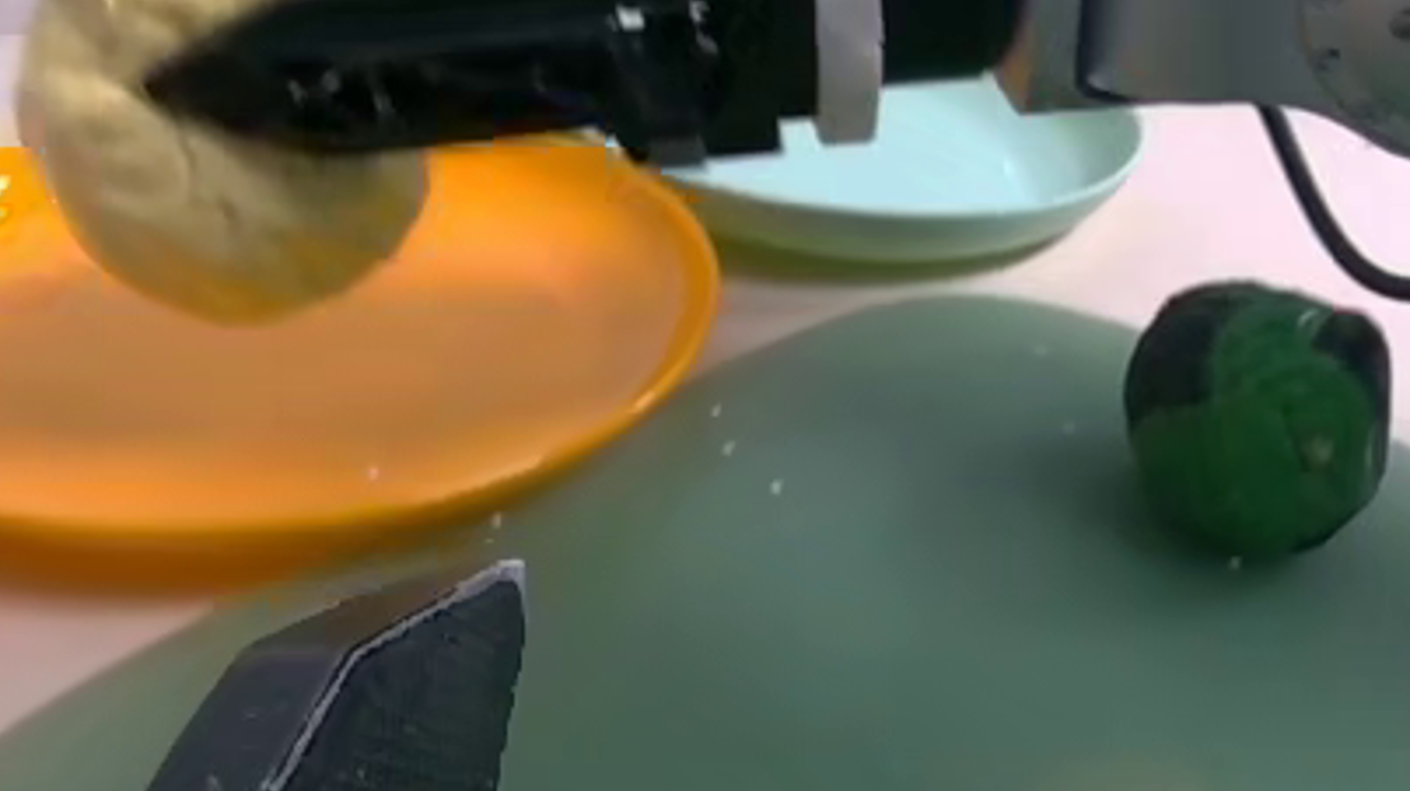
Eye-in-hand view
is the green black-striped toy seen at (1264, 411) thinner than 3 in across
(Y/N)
Y

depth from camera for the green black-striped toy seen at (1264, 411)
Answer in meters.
0.266

